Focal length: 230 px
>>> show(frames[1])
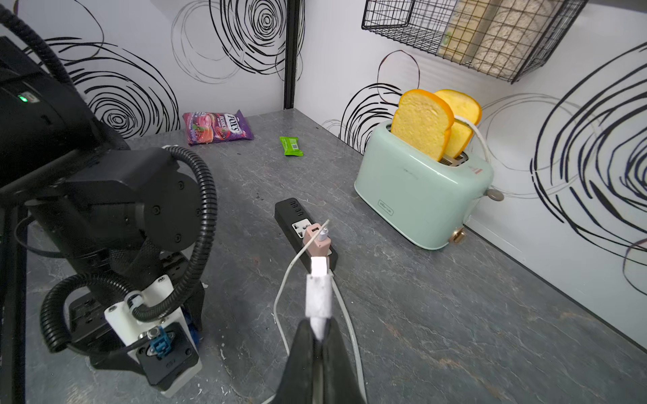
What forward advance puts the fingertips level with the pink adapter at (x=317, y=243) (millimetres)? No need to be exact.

210 mm in the pointing direction.

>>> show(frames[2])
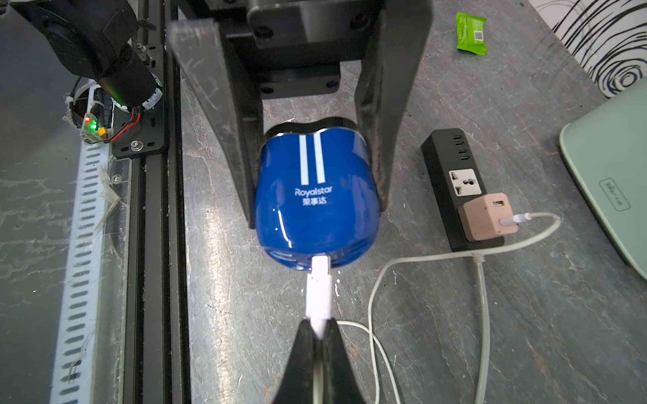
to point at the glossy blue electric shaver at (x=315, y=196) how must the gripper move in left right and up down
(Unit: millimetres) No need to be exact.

The offset is 1 mm to the left and 50 mm up.

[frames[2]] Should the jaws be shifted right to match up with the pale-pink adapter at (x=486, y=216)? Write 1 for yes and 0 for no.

1

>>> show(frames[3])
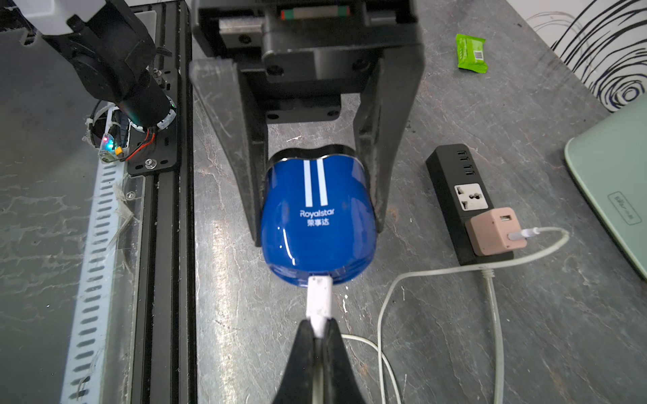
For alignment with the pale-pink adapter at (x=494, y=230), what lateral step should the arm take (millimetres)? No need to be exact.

182 mm to the right, more or less.

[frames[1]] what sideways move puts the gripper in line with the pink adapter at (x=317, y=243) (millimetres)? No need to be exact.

Roughly 2 mm to the left.

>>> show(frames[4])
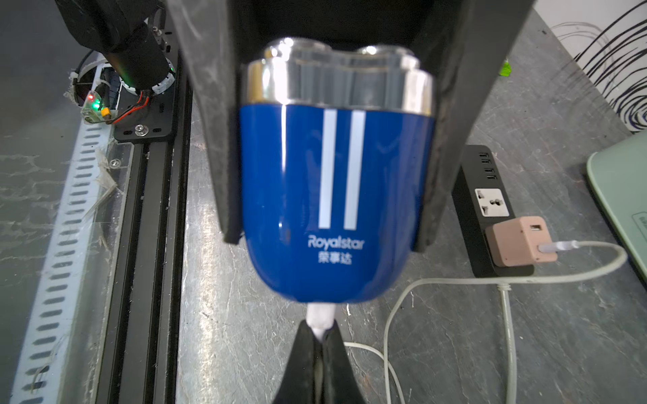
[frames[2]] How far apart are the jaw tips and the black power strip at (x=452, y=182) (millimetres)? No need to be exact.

approx 271 mm

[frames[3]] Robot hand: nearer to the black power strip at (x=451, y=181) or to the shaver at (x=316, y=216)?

The shaver is the nearer one.

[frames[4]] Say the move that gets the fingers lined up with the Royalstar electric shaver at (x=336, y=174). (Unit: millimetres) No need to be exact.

About 4 mm to the right and 69 mm up.

